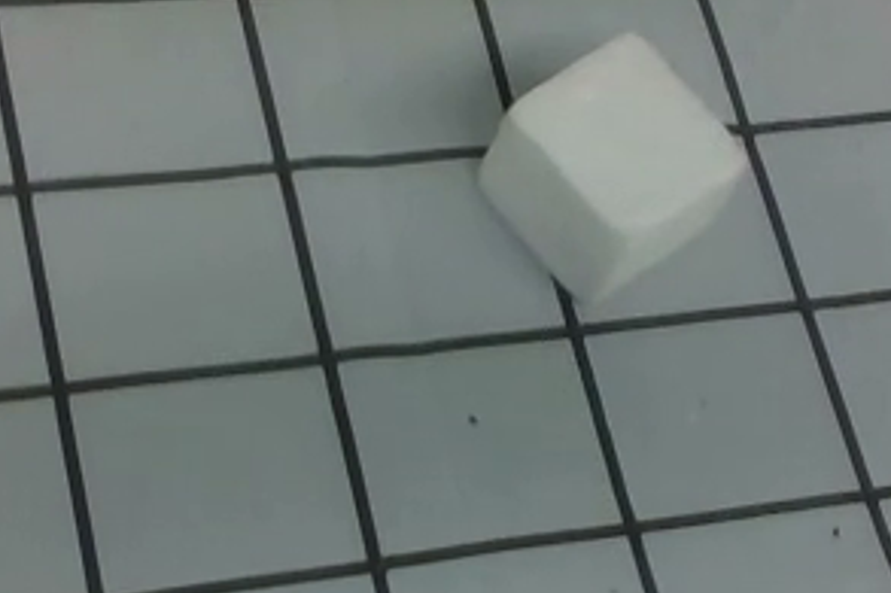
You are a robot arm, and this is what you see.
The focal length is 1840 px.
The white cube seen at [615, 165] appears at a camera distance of 35.5 cm.
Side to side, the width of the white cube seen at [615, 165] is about 4.3 cm.
